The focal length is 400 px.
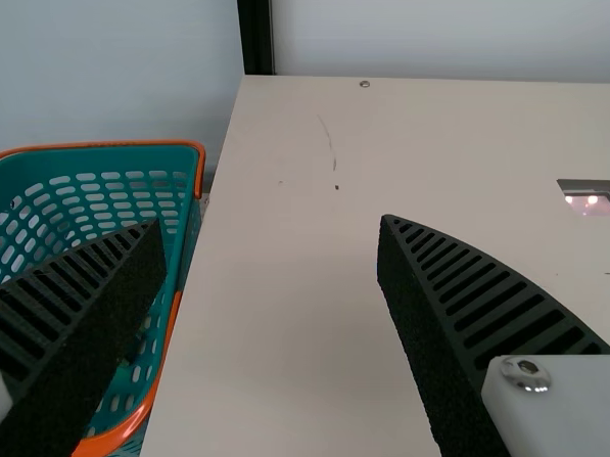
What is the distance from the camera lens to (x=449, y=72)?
1.911ft

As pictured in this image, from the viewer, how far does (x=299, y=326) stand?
0.306 metres

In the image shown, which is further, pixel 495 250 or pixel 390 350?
pixel 495 250

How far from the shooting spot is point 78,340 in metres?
0.085

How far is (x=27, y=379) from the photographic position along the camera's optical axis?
0.071 meters

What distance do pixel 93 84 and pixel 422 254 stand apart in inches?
25.91

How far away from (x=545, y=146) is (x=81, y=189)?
60.1 cm

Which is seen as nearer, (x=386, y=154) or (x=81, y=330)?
(x=81, y=330)

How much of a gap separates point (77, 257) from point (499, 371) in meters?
0.101

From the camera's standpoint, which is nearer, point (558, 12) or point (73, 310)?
point (73, 310)

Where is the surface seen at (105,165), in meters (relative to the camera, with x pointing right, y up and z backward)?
(-0.273, 0.087, -0.536)

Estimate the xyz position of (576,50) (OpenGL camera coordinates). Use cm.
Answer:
(37.9, 24.8, -55.4)

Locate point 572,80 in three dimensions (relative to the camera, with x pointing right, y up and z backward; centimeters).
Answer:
(39.2, 21.7, -58.3)

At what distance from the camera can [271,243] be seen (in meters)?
0.358

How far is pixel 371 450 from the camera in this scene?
0.253 metres

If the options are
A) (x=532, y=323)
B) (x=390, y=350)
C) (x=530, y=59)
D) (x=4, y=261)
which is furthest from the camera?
(x=530, y=59)

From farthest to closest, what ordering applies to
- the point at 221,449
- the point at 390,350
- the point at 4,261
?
the point at 4,261
the point at 390,350
the point at 221,449

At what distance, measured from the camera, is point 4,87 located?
0.612m

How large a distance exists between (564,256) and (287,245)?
24.4cm

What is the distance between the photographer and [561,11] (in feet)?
1.701

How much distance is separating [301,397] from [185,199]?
0.822ft

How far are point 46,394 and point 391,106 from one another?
488 mm

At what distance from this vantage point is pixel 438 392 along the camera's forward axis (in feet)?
0.291
